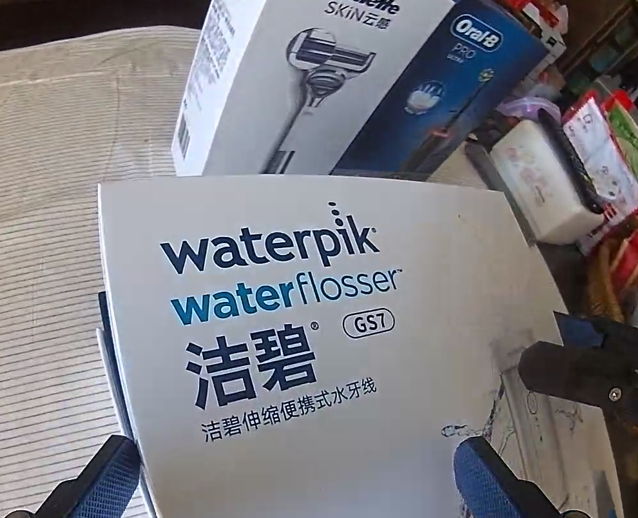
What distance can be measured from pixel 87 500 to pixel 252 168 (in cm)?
23.0

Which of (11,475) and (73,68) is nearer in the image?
(11,475)

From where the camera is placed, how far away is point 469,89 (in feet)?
0.87

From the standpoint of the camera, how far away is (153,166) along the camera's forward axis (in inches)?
11.56

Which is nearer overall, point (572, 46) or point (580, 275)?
point (580, 275)

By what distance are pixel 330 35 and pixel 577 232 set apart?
20.52 inches

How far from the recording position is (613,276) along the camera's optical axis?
0.50m

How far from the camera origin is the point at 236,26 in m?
0.18

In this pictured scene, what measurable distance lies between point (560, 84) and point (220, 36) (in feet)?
8.37

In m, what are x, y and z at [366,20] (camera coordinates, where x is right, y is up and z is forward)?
(0.026, 0.130, 0.186)

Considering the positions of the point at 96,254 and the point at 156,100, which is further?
the point at 156,100

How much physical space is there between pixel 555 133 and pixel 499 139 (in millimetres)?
94

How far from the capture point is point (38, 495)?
151mm

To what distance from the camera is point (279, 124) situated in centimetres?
24.0

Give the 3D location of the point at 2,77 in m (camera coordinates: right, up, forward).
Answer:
(-0.307, 0.200, 0.274)

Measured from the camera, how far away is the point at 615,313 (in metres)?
0.41

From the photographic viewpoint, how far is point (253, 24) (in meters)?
0.17

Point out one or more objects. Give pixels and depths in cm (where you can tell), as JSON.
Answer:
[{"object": "white Gillette box", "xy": [300, 47], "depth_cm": 19.1}, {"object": "white Waterpik box lid", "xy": [307, 382]}, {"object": "white container", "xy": [553, 183], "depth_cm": 48.3}]
